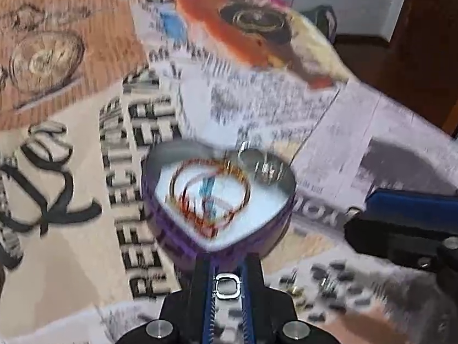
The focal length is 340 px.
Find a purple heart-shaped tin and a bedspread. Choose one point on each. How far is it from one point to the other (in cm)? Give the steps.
Purple heart-shaped tin: pixel (173, 235), depth ~ 18.4 cm
Bedspread: pixel (53, 275), depth ~ 17.7 cm
Gap in the image plane ~ 7.9 cm
Depth gap = 18.4 - 17.7 = 0.7 cm
Straight-line distance = sqrt(gap in the image plane**2 + depth gap**2) = sqrt(7.9**2 + 0.7**2) = 7.9 cm
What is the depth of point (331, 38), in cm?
150.2
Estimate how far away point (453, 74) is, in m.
1.586
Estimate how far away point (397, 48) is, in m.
1.942
